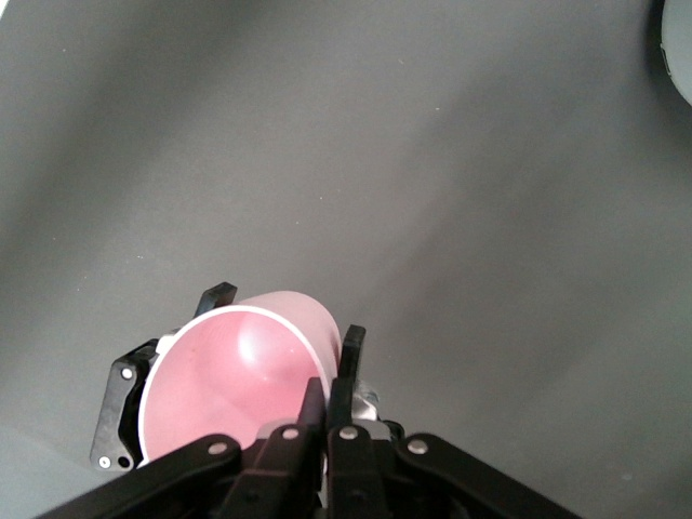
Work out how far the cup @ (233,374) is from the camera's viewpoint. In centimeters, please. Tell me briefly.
Looking through the camera, the cup @ (233,374) is about 21.0 cm away.
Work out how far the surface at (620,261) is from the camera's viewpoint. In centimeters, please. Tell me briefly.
Looking through the camera, the surface at (620,261) is about 51.7 cm away.
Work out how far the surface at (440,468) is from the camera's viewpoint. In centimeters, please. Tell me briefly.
Looking through the camera, the surface at (440,468) is about 10.2 cm away.
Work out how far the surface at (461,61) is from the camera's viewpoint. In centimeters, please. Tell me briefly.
Looking through the camera, the surface at (461,61) is about 43.8 cm away.
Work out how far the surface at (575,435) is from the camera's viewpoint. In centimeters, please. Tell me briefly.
Looking through the camera, the surface at (575,435) is about 61.9 cm away.
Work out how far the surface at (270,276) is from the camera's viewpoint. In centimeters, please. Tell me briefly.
Looking through the camera, the surface at (270,276) is about 53.7 cm away.
